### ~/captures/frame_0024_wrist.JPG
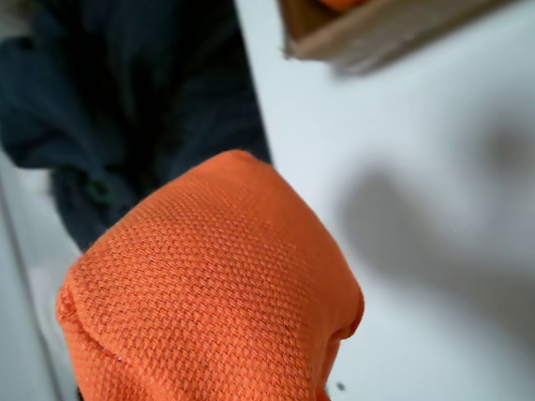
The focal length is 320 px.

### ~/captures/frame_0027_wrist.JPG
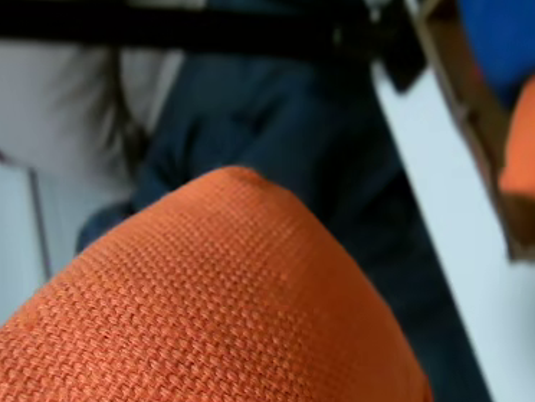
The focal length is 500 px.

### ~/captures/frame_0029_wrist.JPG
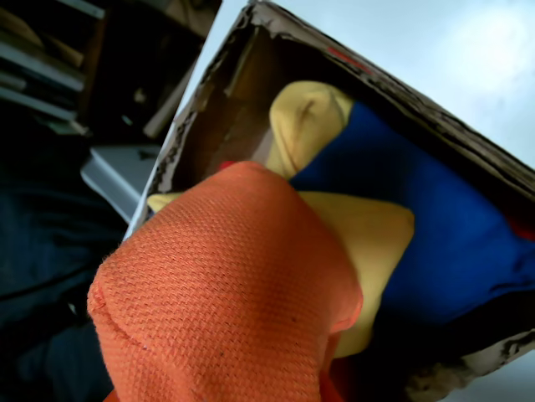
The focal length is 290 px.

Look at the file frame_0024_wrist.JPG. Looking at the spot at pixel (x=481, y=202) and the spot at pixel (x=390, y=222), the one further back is the spot at pixel (x=390, y=222).
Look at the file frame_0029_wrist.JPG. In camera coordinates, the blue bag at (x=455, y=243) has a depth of 11 centimeters.
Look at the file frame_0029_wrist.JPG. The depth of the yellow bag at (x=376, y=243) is 9 centimeters.
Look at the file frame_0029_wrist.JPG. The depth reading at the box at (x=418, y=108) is 9 centimeters.
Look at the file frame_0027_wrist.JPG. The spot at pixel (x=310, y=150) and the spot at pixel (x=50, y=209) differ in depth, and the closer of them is the spot at pixel (x=310, y=150).
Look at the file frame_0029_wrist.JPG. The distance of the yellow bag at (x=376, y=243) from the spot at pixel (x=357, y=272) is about 1 centimeter.
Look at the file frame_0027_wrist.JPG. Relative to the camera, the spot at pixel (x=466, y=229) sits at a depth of 34 centimeters.
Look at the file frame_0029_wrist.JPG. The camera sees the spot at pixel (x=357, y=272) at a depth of 9 centimeters.
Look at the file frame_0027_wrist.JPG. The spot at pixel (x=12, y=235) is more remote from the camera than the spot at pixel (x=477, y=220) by 57 centimeters.
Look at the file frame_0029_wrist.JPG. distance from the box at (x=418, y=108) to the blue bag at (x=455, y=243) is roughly 5 centimeters
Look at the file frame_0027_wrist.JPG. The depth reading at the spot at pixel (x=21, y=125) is 88 centimeters.
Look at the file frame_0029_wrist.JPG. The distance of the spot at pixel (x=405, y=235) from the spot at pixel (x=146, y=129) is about 89 centimeters.
